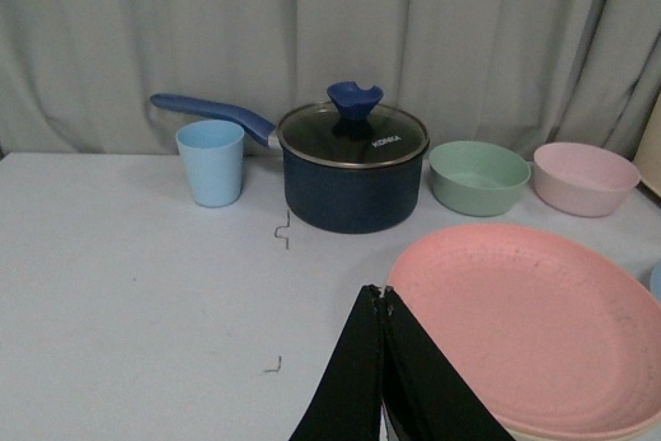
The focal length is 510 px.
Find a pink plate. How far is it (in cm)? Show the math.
Location: (554, 334)
Edges: (468, 225), (635, 433)
Apparent size = √((635 - 468)² + (433 - 225)²) = 267 px
True size ≈ 22.9 cm
Distance = focal length × true size / apparent size = 510 × 22.9 / 267 = 43.7 cm
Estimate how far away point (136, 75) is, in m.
0.614
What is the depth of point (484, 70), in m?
0.607
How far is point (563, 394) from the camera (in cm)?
37.1
